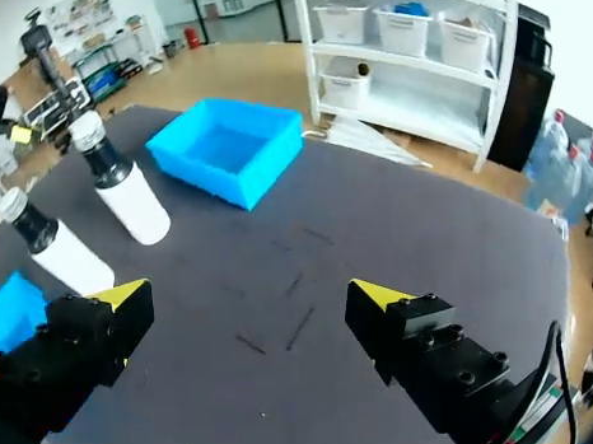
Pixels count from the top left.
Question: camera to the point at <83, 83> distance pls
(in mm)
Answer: about 2458 mm

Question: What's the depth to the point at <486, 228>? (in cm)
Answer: about 32.7 cm

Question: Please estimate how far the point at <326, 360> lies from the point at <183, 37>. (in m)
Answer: about 5.076 m

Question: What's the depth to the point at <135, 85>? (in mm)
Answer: about 2820 mm

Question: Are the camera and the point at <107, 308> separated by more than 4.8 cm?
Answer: yes

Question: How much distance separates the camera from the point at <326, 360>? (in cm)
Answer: about 26.2 cm

